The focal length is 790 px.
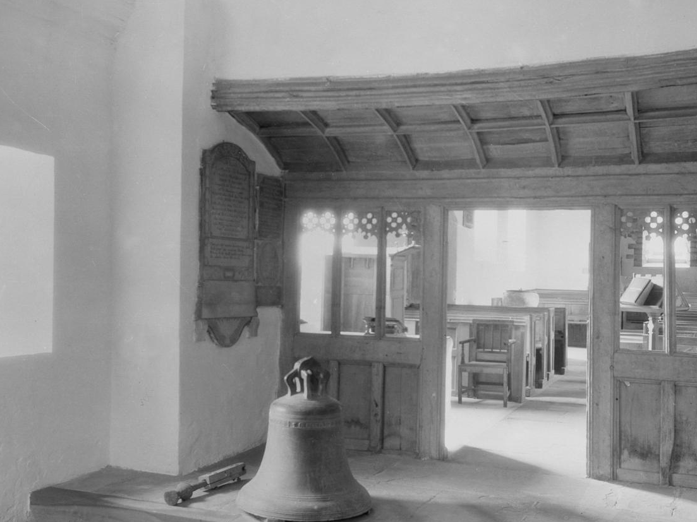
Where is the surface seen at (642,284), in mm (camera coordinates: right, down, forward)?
(3991, 313, 10374)

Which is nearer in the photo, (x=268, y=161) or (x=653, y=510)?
(x=653, y=510)

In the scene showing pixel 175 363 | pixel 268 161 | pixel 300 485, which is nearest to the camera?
pixel 300 485

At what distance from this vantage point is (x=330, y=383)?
6.47 metres

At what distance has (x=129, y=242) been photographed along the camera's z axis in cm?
560

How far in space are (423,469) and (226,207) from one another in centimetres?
241

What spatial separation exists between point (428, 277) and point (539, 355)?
17.5ft

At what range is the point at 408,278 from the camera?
10097 mm

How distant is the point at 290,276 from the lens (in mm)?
6619

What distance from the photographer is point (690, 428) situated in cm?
523

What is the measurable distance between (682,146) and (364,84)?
2.22 meters

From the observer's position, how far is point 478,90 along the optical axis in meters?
5.05

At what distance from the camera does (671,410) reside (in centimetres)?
527

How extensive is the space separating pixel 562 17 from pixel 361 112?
162cm

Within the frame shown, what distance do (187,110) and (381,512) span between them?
116 inches

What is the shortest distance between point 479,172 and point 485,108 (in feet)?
1.99

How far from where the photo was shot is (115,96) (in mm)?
5685

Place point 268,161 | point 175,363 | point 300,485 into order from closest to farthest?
point 300,485 → point 175,363 → point 268,161

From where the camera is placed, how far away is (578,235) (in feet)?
63.3

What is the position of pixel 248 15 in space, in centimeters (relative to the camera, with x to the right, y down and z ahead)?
(-68, -171, 566)

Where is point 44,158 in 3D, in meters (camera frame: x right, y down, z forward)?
(-1.90, -0.64, 5.19)
